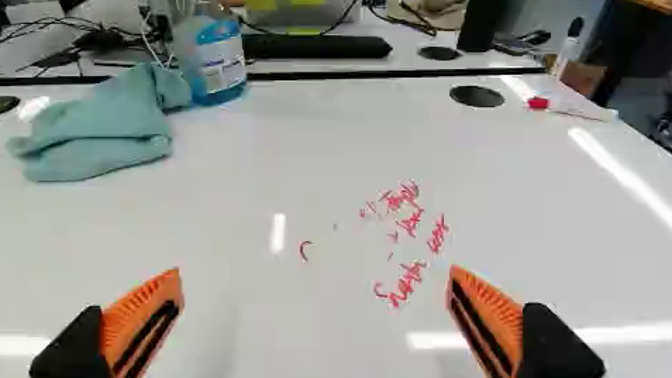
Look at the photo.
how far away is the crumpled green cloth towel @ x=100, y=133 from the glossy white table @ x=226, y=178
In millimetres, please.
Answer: 176 millimetres
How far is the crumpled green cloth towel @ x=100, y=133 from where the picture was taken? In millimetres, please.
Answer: 422 millimetres
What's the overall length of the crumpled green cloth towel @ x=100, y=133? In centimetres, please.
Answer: 23.8 centimetres
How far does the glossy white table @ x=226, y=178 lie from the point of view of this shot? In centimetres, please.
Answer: 39.9 centimetres
